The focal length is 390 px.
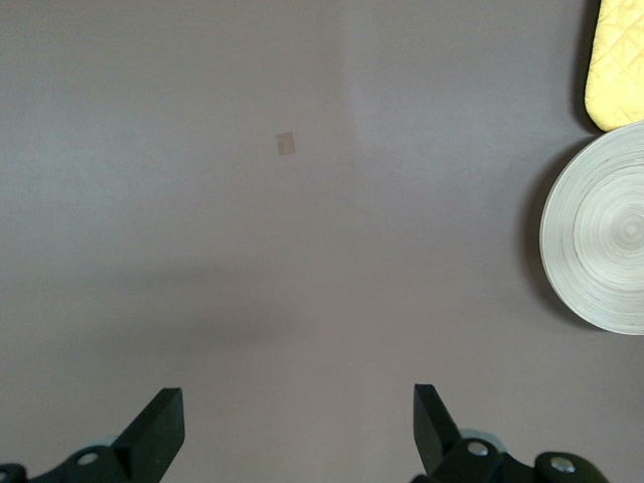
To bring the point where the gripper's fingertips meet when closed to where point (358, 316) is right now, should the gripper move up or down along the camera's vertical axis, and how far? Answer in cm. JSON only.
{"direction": "down", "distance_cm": 4.3}

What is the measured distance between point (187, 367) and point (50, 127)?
15.77 inches

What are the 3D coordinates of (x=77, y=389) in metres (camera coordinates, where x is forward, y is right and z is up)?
(0.597, -0.382, -0.223)

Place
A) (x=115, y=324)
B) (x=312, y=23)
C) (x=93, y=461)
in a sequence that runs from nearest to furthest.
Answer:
(x=93, y=461), (x=312, y=23), (x=115, y=324)

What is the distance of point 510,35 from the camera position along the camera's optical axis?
53.7cm

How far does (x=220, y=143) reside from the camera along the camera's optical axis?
0.553 metres

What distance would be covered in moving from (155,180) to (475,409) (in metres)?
0.593

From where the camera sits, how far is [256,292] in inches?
22.75

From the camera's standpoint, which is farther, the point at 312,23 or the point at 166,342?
the point at 166,342

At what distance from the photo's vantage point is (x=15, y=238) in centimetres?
56.9

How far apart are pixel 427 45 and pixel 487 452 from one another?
0.558 m

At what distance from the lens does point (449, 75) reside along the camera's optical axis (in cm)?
54.3

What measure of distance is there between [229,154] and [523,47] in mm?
438

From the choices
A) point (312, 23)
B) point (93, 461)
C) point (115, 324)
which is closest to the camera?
point (93, 461)

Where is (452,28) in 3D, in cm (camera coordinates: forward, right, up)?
(53.5, 17.6, 30.1)

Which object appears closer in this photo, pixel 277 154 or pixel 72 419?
pixel 277 154

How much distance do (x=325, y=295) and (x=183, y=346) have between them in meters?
0.229

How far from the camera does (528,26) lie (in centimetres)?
53.5

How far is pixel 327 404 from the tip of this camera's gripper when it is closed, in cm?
47.2

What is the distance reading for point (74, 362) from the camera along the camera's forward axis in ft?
1.941

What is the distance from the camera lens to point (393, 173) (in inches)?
22.00

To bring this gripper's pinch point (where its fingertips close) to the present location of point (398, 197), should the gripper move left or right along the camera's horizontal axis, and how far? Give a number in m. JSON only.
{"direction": "right", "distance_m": 0.117}

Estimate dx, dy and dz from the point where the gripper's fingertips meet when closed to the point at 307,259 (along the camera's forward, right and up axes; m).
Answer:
(0.408, -0.016, 0.043)

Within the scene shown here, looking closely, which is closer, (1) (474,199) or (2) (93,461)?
(2) (93,461)

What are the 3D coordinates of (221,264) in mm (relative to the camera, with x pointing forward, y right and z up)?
(573, -152, -27)

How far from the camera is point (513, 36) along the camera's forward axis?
53.7cm

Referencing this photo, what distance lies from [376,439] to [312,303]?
241 mm
